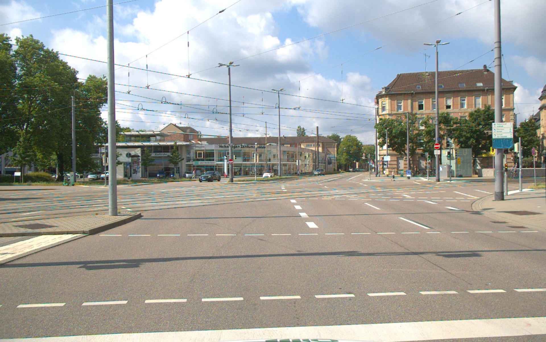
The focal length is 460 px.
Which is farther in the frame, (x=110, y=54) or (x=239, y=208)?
(x=239, y=208)

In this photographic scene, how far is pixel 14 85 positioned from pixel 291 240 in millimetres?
60694

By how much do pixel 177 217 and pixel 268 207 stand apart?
17.0ft

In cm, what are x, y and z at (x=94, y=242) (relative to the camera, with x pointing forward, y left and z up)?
(994, 395, -153)

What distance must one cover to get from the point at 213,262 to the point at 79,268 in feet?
7.02

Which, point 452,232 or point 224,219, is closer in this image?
point 452,232

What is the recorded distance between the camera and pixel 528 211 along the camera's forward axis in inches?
692

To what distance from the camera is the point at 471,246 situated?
10.0 meters

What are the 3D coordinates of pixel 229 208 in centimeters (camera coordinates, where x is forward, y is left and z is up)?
(1903, 197, -158)

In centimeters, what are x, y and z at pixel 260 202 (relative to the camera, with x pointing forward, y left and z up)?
(2159, 79, -154)

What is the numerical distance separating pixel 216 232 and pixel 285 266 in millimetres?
4529

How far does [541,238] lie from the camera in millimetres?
11263

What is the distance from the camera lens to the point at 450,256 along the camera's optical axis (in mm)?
8645

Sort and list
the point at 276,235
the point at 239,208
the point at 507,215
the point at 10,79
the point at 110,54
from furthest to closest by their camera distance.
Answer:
the point at 10,79, the point at 239,208, the point at 507,215, the point at 110,54, the point at 276,235

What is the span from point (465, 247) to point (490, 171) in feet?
218

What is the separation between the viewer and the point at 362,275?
706 cm

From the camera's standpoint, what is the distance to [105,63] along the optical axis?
58.0ft

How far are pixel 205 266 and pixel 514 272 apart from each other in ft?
16.4

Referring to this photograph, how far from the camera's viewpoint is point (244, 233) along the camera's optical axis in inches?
462

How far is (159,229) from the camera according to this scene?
40.5ft

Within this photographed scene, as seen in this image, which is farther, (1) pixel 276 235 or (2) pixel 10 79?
(2) pixel 10 79

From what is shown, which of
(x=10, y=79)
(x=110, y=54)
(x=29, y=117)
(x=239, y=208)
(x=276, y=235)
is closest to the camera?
(x=276, y=235)

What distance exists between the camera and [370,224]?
1401 centimetres
